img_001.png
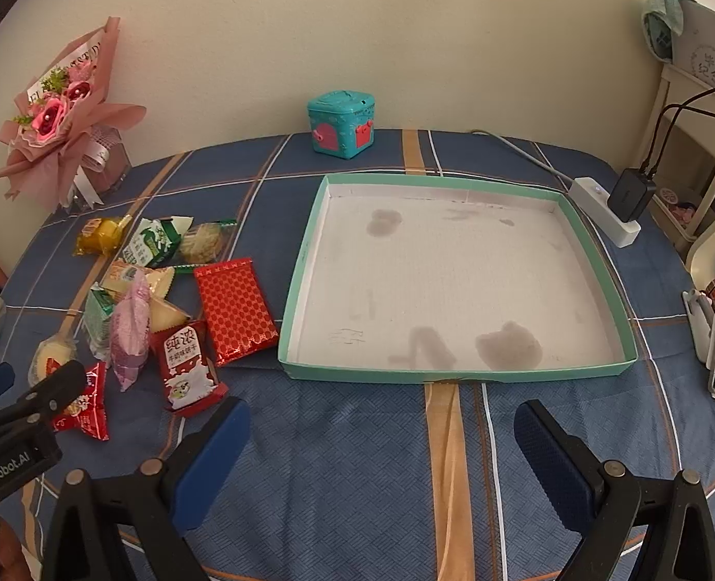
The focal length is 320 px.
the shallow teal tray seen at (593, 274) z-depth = 0.264 m.
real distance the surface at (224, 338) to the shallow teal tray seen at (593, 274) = 0.355 m.
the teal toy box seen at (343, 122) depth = 0.382 m.
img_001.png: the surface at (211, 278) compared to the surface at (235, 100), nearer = The surface at (211, 278).
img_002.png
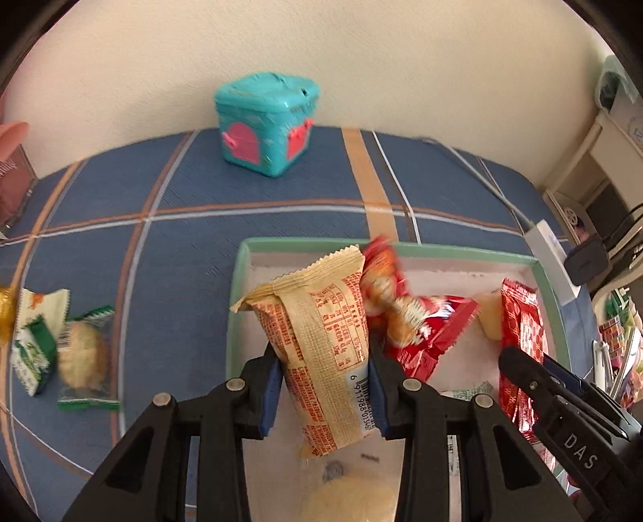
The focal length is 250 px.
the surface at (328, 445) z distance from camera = 0.092 m.
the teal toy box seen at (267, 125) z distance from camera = 0.169 m.
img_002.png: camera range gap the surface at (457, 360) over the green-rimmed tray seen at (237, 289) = 0.021 m.
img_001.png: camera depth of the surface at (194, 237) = 0.316 m.
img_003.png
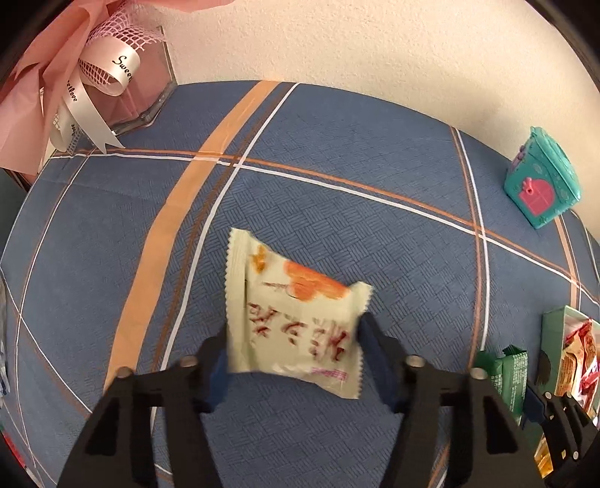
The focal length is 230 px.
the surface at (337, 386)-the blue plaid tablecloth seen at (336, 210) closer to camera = The surface at (337, 386).
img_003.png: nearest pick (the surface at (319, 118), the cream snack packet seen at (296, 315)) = The cream snack packet seen at (296, 315).
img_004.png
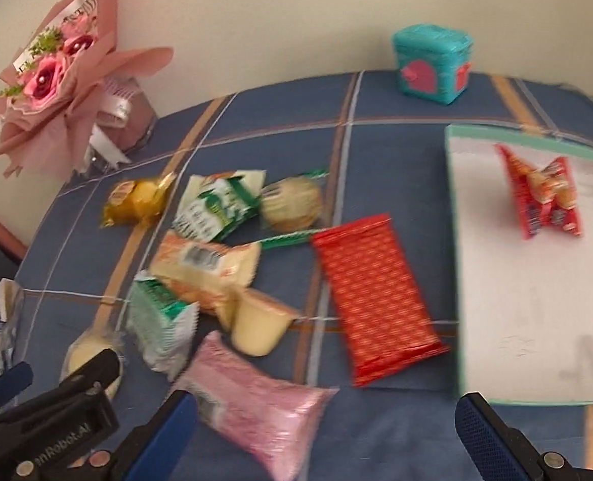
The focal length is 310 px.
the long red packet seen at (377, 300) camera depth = 0.192 m.
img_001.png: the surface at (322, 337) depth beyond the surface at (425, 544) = 0.100 m.
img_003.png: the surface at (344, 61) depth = 0.180 m.
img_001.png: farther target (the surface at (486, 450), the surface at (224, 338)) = The surface at (224, 338).
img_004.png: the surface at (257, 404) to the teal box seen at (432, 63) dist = 0.363 m.
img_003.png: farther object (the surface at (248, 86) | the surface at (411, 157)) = The surface at (248, 86).
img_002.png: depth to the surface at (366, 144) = 0.271 m.
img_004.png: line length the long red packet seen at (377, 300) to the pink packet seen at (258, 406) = 0.099 m.
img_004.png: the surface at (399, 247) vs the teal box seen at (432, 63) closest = The surface at (399, 247).
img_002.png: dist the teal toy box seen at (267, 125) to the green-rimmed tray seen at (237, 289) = 0.133 m.
